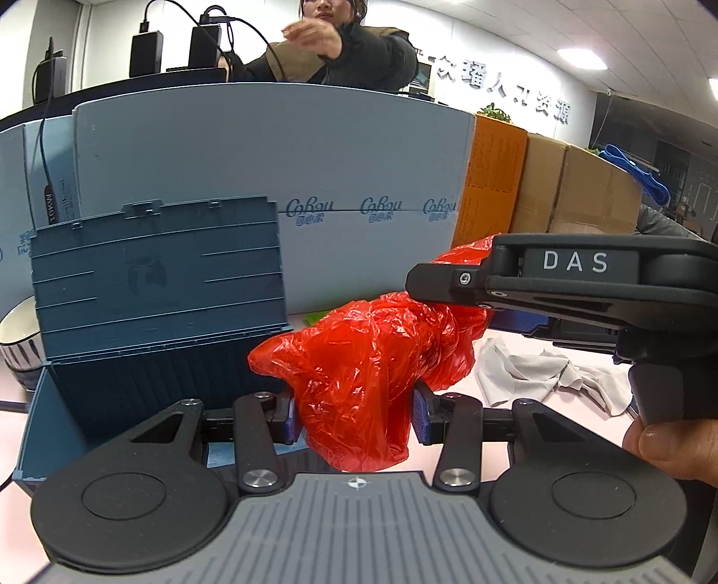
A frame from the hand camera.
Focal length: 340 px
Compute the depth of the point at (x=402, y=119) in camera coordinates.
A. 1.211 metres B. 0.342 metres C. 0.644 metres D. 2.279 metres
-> B
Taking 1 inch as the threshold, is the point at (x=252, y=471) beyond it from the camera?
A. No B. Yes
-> B
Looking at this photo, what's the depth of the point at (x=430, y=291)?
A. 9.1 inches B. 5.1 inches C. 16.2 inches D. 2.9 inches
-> B
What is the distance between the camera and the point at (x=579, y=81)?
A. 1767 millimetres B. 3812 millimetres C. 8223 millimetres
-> B
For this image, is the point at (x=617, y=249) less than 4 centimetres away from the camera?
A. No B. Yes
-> A
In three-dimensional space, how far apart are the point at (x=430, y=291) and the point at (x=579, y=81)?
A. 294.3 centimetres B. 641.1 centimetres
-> B
